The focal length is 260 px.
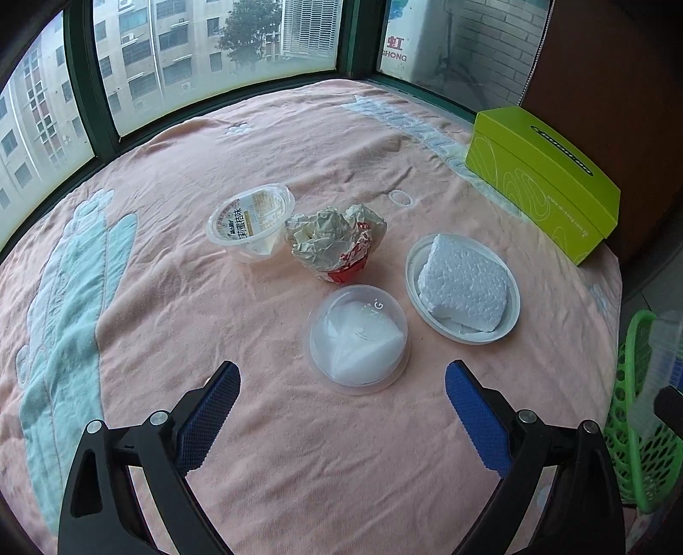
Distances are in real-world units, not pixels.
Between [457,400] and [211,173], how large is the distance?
0.314 metres

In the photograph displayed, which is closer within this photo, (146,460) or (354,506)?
(146,460)

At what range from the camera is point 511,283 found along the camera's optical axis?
0.175m

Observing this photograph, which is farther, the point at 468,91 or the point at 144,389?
the point at 468,91

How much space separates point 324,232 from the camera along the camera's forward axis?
15.3cm

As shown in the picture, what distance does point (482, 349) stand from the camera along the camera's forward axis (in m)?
0.167

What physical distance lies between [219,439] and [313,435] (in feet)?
0.190

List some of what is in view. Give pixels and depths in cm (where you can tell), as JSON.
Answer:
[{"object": "foam block", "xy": [463, 284], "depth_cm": 15.6}, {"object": "lime-green box", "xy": [542, 179], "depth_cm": 21.4}, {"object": "crumpled wrapper", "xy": [335, 241], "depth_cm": 15.2}, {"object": "clear lidded tub", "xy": [357, 337]}, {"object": "clear cup", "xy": [250, 222]}, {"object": "green basket", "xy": [636, 410]}]

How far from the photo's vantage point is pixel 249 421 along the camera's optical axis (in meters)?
0.135

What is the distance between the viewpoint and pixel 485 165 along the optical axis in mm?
273

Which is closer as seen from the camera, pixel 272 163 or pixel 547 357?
pixel 547 357

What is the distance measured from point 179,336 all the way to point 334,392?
0.113 m

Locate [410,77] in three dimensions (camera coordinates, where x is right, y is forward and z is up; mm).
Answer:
(236, 651, 726)

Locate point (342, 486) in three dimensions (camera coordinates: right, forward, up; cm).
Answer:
(0.1, 11.8, -11.1)

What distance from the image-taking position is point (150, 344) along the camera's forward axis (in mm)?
151

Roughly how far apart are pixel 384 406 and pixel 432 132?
403 millimetres

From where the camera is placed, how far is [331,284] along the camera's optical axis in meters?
0.188

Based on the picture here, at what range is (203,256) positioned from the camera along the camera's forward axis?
0.192 meters
